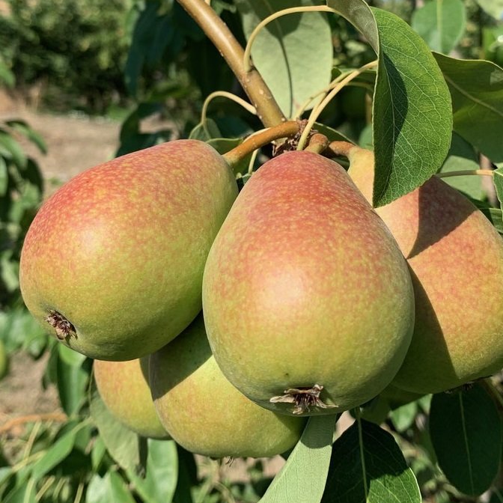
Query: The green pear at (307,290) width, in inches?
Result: I'd say 2.4 inches.
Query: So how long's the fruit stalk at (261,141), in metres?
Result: Probably 0.030 metres.
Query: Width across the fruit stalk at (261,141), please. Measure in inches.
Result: It measures about 0.2 inches.
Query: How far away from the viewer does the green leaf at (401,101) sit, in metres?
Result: Maybe 0.303 metres.
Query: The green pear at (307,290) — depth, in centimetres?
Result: The camera is 28.2 centimetres from the green pear at (307,290).
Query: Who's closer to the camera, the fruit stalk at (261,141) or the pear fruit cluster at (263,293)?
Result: The pear fruit cluster is closer to the camera.
